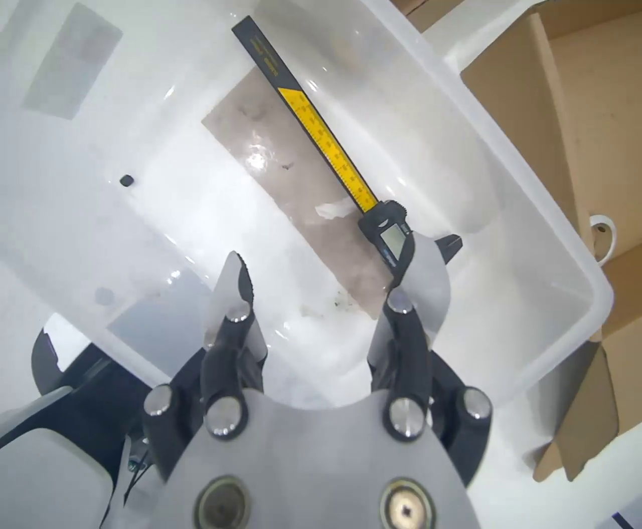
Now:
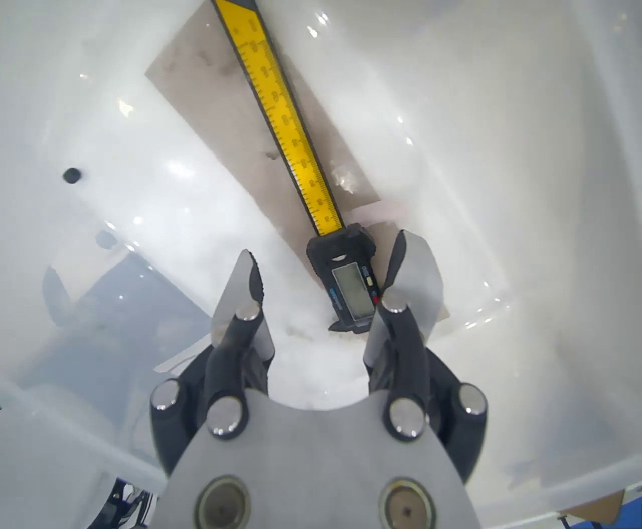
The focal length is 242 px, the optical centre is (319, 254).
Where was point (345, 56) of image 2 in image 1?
[329, 105]
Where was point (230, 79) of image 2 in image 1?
[260, 123]
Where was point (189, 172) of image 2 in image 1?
[227, 185]
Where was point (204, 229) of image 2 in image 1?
[236, 227]
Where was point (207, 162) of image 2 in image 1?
[241, 176]
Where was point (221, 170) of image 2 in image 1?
[250, 181]
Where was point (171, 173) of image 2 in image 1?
[214, 186]
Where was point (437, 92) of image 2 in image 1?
[386, 120]
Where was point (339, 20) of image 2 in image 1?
[323, 86]
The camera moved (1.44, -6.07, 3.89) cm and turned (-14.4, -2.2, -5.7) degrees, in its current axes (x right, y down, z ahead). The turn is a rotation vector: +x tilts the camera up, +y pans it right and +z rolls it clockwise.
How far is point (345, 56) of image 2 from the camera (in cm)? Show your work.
Same point in image 1: (329, 105)
Lens distortion: too large to triangulate
Depth ≈ 10.2 cm
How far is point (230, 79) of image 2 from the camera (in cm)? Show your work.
Same point in image 1: (260, 123)
Lens distortion: too large to triangulate
Depth ≈ 10.8 cm
